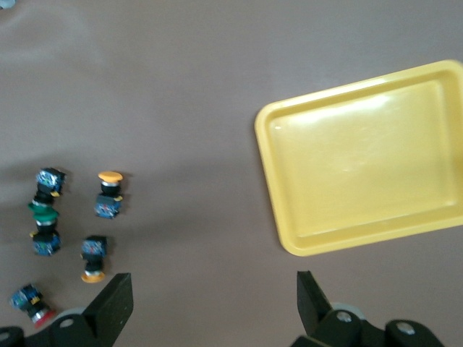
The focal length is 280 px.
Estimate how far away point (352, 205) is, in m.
0.488
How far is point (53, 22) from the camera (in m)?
0.476
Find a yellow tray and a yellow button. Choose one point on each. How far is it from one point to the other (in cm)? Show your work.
Yellow tray: at (362, 157), depth ≈ 47.5 cm
Yellow button: at (108, 176), depth ≈ 48.0 cm
Gap in the image plane ≈ 43.6 cm
Depth gap = 48.0 - 47.5 = 0.5 cm
Straight-line distance = sqrt(gap in the image plane^2 + depth gap^2) = sqrt(43.6^2 + 0.5^2) = 43.6 cm
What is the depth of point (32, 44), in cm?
48.3
